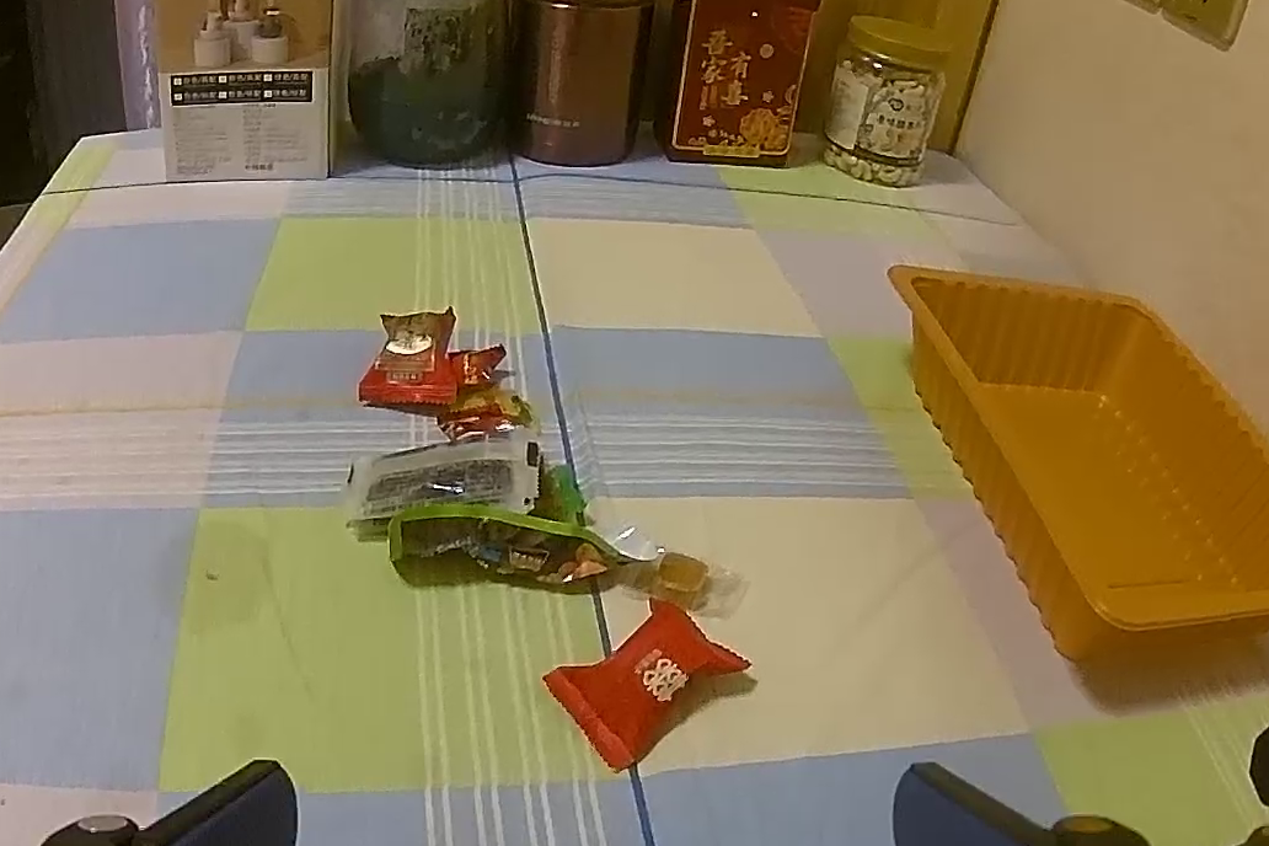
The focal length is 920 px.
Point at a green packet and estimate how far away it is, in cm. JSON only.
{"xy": [508, 542], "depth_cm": 37.6}
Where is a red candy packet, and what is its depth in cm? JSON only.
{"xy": [624, 699], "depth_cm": 33.6}
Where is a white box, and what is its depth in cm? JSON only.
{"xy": [249, 4], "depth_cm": 52.9}
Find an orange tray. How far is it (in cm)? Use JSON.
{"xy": [1144, 509], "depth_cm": 47.5}
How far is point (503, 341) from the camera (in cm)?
51.9
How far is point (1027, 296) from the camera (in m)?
0.51
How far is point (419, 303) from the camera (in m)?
0.54
